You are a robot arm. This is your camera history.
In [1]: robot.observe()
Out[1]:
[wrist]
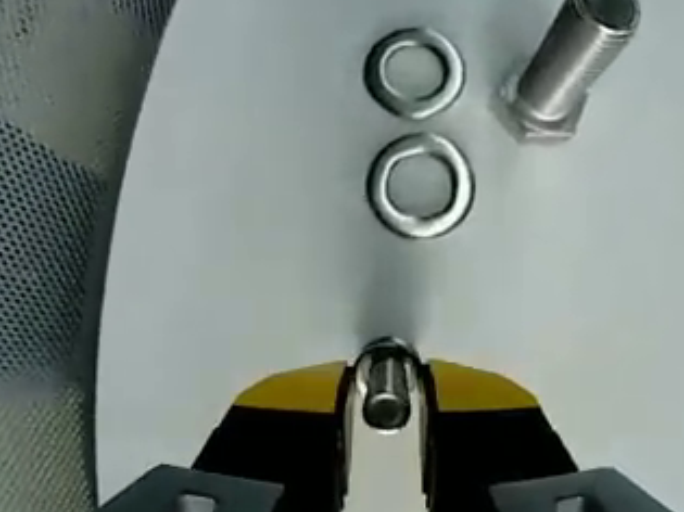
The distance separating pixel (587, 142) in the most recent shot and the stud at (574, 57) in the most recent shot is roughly 0.057 m.
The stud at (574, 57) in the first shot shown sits 0.097 m from the camera.
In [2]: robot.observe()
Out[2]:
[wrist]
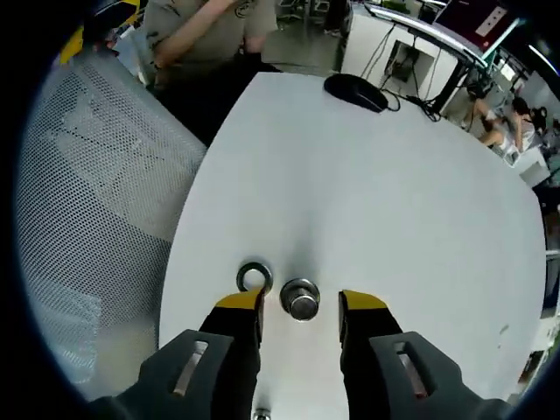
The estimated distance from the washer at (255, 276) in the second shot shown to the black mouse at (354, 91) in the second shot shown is 0.292 m.
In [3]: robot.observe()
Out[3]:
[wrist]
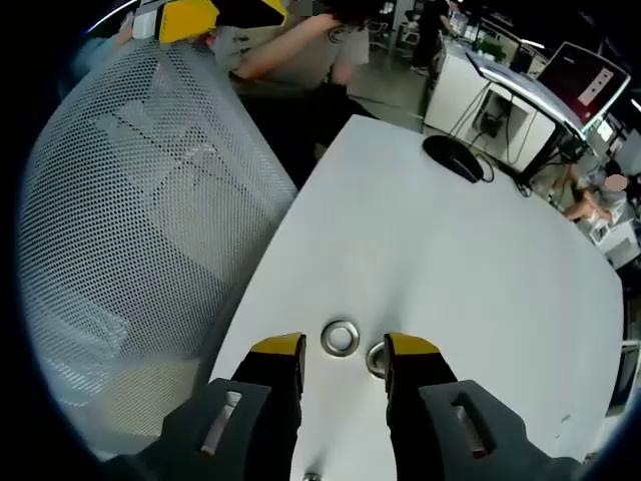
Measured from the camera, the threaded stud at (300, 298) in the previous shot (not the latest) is 0.103 m away.
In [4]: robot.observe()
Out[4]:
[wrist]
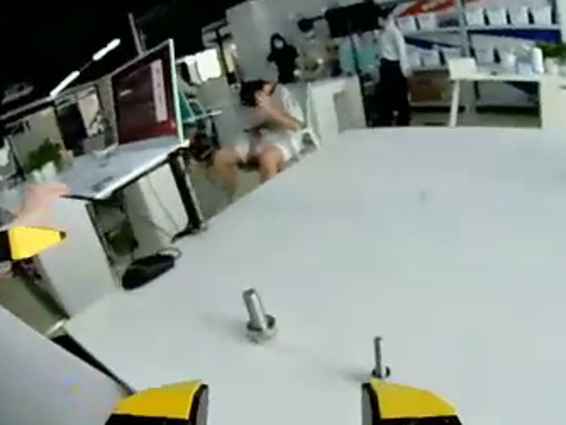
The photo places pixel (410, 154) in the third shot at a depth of 0.300 m.
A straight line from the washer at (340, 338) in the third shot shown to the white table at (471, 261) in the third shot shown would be 0.181 m long.
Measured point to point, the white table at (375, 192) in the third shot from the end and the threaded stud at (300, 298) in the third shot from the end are 0.156 m apart.
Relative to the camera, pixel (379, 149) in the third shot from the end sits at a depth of 0.227 m.
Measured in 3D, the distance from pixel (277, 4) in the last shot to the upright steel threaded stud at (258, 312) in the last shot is 6.632 m.
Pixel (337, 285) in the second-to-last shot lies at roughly 0.209 m from the camera.
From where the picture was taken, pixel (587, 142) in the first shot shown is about 0.145 m away.
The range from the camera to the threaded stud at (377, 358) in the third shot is 0.170 m.
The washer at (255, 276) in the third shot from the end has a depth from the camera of 0.171 m.
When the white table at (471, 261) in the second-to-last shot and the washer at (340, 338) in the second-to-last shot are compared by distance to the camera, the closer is the washer.
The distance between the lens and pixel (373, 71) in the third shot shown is 2.252 m.
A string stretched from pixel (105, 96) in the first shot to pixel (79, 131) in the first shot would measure 0.021 m.
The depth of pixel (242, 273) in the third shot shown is 0.236 m.
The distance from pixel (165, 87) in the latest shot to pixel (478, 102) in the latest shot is 4.809 m.
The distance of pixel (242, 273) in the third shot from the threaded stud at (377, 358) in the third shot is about 0.177 m.
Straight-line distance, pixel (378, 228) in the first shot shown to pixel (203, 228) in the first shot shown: 0.062 m.
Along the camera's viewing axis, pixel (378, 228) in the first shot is 0.151 m out.
